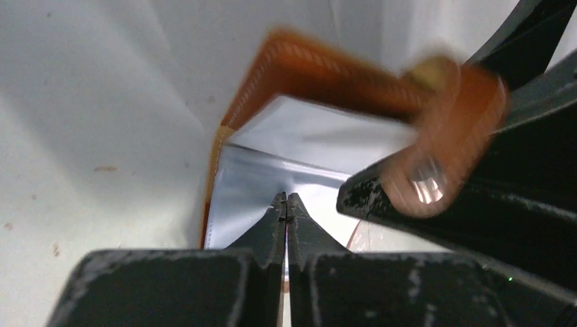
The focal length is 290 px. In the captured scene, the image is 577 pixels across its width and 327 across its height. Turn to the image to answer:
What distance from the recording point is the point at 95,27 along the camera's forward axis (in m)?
0.097

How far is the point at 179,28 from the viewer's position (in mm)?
110

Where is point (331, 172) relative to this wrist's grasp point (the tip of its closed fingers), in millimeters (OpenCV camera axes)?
(24, -15, 8)

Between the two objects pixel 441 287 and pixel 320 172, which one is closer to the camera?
pixel 441 287

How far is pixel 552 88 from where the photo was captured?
75 millimetres

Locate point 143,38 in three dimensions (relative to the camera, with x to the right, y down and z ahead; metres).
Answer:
(-0.053, -0.045, 0.105)

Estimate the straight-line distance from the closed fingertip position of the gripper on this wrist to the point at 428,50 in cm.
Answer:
12.8

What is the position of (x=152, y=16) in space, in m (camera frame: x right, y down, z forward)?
(-0.050, -0.053, 0.104)

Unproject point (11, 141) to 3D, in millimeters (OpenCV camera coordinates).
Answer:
(-92, -7, 96)

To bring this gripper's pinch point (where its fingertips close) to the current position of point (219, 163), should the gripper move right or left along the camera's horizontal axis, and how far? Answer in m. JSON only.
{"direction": "left", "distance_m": 0.031}

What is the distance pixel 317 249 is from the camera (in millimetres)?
81

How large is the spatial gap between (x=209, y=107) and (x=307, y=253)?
0.078 m

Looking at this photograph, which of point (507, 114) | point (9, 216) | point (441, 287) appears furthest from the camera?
point (9, 216)

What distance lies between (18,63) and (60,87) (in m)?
0.012

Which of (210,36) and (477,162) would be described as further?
(210,36)

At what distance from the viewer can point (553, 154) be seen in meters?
0.079

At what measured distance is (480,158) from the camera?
0.087m

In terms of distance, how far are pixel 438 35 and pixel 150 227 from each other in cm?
19.4

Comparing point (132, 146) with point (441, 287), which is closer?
point (441, 287)

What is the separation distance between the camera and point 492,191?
0.087 meters

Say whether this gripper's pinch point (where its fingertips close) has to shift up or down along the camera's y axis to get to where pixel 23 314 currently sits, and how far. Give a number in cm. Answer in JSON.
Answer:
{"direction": "down", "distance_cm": 4.0}

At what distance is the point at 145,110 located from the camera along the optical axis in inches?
4.44

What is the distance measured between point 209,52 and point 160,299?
0.107 metres

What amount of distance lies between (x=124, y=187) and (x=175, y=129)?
1.21 inches

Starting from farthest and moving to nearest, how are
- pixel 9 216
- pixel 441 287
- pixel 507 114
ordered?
pixel 9 216
pixel 507 114
pixel 441 287

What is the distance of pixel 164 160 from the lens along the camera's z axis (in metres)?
0.122

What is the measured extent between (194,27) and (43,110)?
60 millimetres
